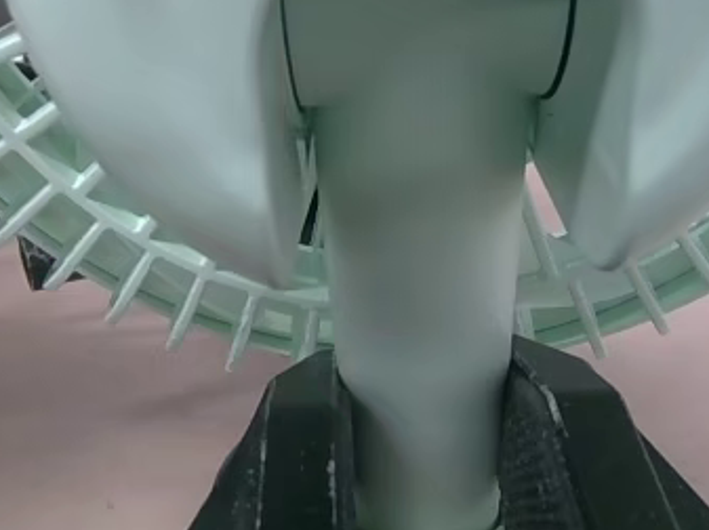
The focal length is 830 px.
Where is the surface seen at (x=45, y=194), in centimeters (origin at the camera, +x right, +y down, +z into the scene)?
(-3.7, -0.8, 9.7)

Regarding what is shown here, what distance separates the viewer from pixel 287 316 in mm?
108

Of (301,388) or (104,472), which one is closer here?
(301,388)

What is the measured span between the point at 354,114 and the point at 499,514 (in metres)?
0.052

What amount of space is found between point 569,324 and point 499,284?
0.038 metres

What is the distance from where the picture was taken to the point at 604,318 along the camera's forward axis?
110 millimetres

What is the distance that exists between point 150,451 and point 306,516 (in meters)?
0.205

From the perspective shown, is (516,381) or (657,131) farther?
(516,381)

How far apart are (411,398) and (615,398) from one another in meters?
0.019

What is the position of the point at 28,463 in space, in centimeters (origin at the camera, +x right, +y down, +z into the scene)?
(-10.5, 6.4, 25.7)

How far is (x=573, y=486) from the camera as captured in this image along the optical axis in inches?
2.53

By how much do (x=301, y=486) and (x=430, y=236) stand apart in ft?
0.077

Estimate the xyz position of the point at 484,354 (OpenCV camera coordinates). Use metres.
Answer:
(0.012, 0.009, 0.078)

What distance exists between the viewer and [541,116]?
6.7 cm

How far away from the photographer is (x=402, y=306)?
2.91 inches

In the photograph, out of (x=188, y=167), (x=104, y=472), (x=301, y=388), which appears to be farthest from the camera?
(x=104, y=472)

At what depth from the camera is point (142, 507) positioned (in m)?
0.235

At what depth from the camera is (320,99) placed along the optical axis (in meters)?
0.064

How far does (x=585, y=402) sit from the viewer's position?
7.3 cm

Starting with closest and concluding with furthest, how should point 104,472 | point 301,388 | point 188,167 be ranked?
point 188,167, point 301,388, point 104,472

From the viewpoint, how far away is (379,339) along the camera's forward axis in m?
0.077
